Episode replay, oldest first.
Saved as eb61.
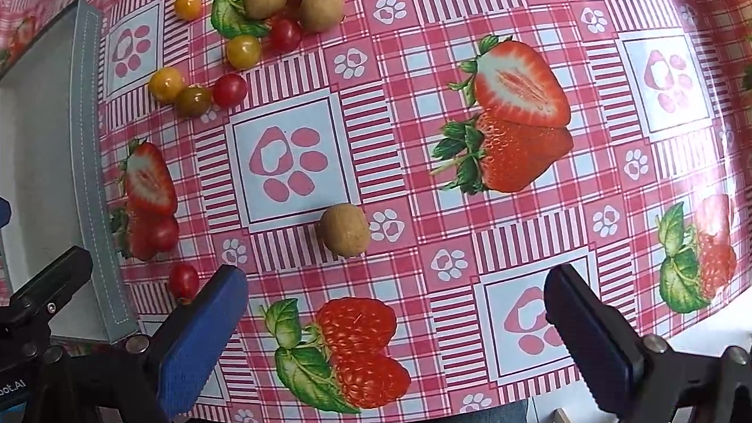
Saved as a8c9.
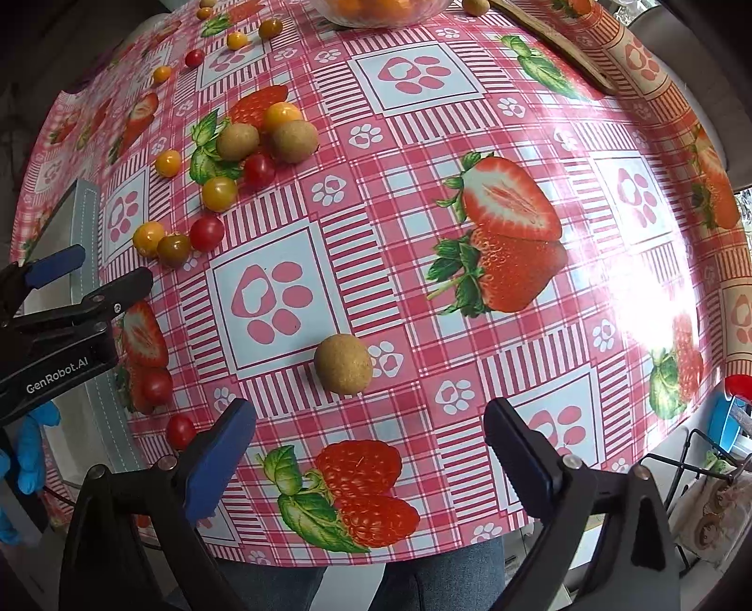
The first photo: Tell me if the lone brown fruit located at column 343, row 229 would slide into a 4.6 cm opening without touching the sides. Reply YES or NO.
YES
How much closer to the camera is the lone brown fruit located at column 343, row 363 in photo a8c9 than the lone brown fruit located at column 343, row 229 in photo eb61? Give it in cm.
5 cm
